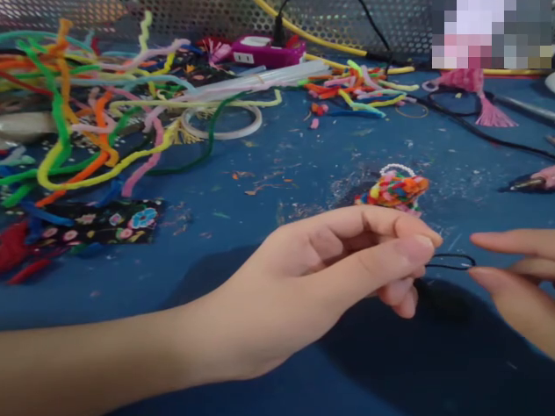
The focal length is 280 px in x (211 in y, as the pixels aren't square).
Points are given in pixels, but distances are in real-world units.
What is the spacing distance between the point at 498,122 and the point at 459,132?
0.057 meters

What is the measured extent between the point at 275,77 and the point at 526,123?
12.57 inches

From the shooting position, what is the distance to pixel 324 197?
0.240 metres

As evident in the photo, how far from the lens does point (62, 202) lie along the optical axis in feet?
0.844

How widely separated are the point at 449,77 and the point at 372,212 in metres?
0.350

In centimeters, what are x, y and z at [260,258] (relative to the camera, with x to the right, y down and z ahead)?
(-0.8, 3.3, 13.8)

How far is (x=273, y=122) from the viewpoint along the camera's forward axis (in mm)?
316

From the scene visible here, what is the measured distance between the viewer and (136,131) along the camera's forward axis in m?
0.315

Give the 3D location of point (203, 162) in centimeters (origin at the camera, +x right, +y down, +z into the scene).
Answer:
(-7.0, -5.9, 27.7)

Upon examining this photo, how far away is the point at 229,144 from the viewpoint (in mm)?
294

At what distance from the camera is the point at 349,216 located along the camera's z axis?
0.138 meters

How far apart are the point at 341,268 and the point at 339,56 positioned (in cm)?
46.1

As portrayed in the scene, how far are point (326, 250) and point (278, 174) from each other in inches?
5.73

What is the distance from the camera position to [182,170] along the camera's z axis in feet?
0.876

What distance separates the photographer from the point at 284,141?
11.53 inches

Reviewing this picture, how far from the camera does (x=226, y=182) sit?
0.260 meters

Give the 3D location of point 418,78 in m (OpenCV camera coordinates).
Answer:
(0.198, -0.243, 0.361)
